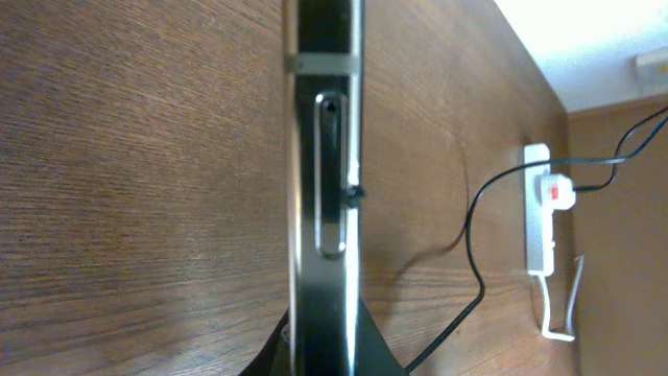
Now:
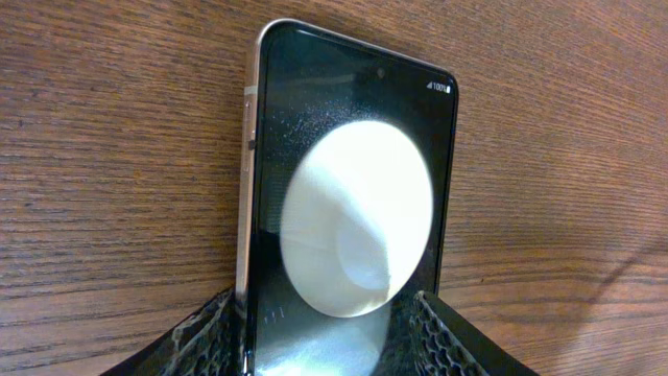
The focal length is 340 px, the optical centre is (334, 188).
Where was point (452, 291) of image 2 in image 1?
hidden
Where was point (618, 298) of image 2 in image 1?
[412, 297]
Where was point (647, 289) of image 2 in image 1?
[428, 291]
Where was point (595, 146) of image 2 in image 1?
[385, 200]
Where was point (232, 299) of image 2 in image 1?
on the gripper
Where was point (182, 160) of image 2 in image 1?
[127, 207]
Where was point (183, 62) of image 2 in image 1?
[131, 147]
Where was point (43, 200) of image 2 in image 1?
[27, 234]
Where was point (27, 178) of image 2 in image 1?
[18, 219]
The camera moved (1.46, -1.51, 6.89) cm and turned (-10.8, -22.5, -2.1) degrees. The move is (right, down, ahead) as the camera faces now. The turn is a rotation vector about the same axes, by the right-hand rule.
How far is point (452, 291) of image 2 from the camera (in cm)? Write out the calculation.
In image 1: hidden, so can't triangulate
Estimated depth: about 13.3 cm
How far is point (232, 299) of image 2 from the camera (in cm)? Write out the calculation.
In image 1: it moves with the camera, so can't triangulate
Estimated depth: about 8.6 cm
